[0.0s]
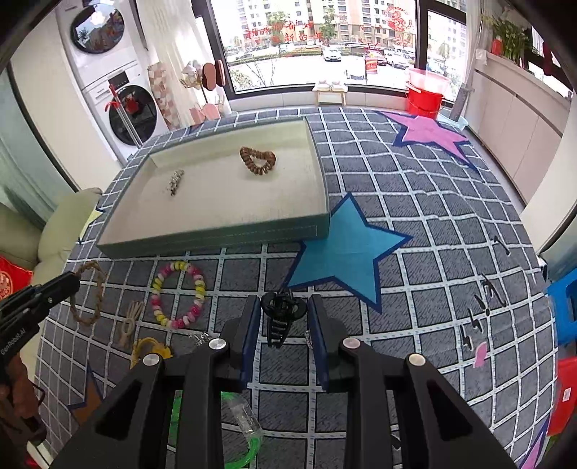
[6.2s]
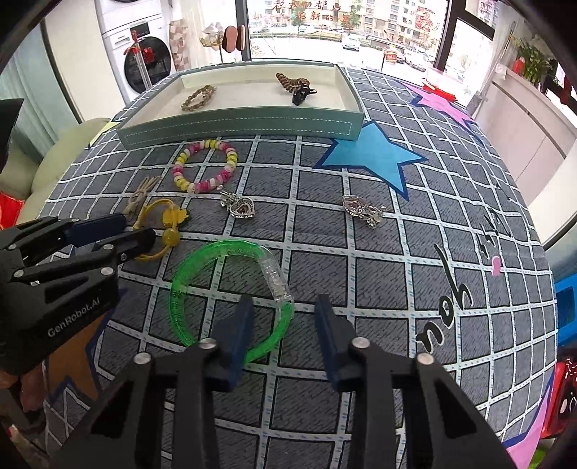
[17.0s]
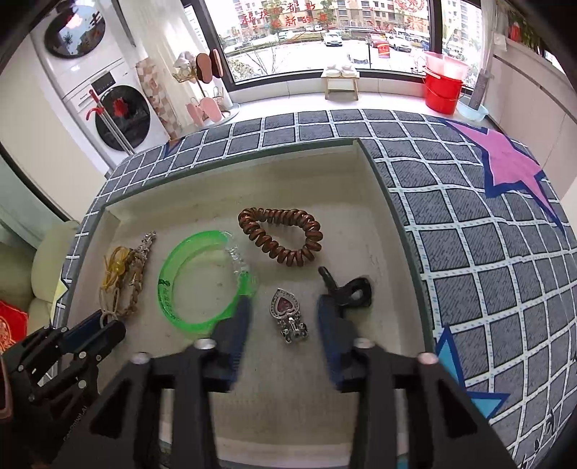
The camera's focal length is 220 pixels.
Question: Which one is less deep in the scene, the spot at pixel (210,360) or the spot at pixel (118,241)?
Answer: The spot at pixel (210,360)

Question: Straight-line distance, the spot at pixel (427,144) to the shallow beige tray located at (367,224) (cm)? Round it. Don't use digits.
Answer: Fourteen centimetres

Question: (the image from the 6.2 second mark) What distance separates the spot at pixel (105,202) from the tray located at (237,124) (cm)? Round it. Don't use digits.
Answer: Sixteen centimetres

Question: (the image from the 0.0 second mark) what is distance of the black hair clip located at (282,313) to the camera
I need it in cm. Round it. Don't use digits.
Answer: Twelve centimetres

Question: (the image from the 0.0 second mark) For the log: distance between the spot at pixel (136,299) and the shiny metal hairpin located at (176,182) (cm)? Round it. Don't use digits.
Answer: Eighteen centimetres

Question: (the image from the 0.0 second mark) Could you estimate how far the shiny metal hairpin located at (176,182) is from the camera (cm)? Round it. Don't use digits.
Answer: Twenty-nine centimetres

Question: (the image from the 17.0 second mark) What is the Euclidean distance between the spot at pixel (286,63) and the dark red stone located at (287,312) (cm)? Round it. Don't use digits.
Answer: One hundred ninety-two centimetres

